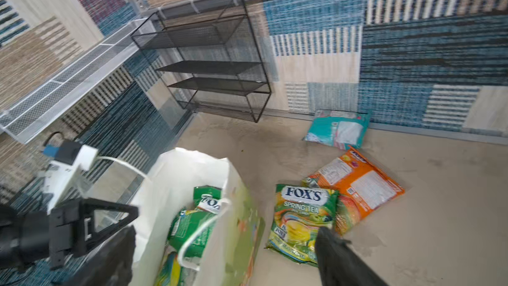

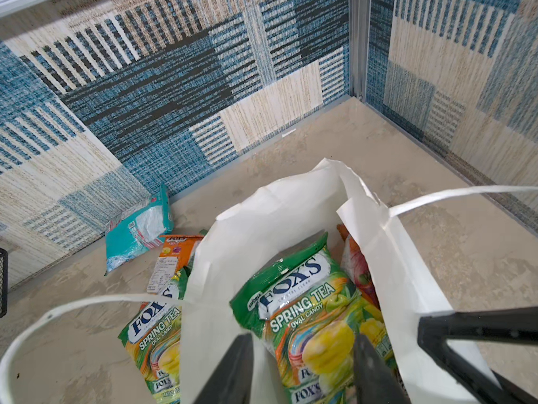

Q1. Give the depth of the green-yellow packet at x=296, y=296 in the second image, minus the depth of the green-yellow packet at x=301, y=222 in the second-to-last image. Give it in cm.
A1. -17.4 cm

